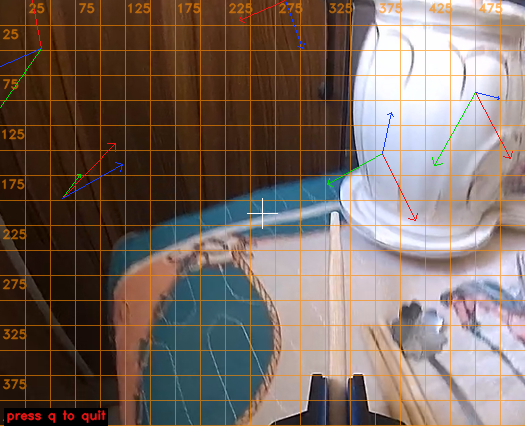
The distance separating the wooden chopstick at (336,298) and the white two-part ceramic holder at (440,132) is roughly 0.09 metres.
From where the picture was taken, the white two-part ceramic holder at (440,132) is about 0.16 metres away.
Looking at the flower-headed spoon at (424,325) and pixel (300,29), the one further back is pixel (300,29).
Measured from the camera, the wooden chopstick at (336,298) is 0.14 metres away.
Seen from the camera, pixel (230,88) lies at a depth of 0.44 metres.
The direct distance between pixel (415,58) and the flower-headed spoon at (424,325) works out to 0.13 metres.
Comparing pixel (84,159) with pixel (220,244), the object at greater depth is pixel (84,159).
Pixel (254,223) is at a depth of 0.25 metres.
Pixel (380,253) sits 0.22 metres from the camera.
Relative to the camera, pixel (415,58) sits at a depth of 0.15 metres.
